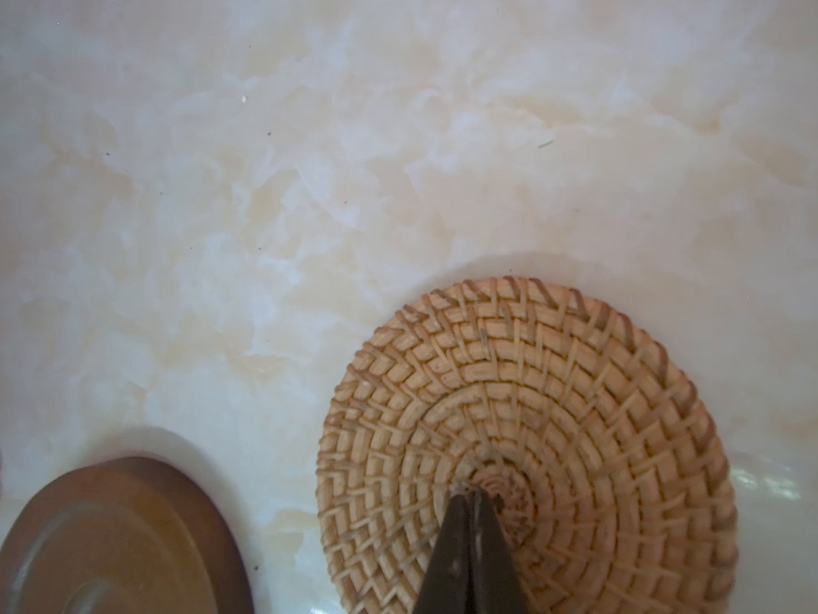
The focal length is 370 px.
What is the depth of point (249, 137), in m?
0.139
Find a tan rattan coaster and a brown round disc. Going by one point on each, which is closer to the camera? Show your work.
Tan rattan coaster: at (512, 389), depth: about 9.6 cm
Brown round disc: at (119, 568), depth: about 12.4 cm
Depths: 9.6 < 12.4
Closer to the camera: tan rattan coaster
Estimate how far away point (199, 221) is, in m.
0.141
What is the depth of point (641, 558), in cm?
8.7
